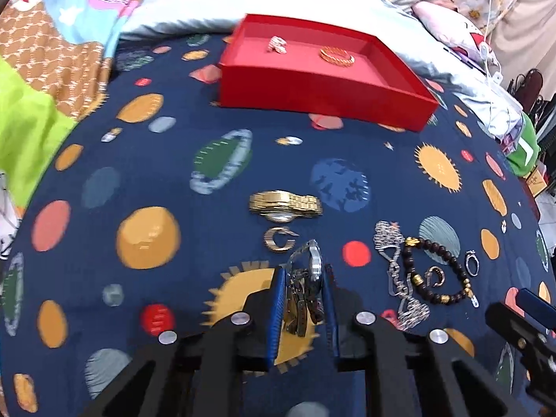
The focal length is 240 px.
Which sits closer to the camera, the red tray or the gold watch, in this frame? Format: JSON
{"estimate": "gold watch"}

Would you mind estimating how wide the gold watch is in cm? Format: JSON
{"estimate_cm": 2.1}

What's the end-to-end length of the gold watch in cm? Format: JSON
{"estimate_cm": 5.0}

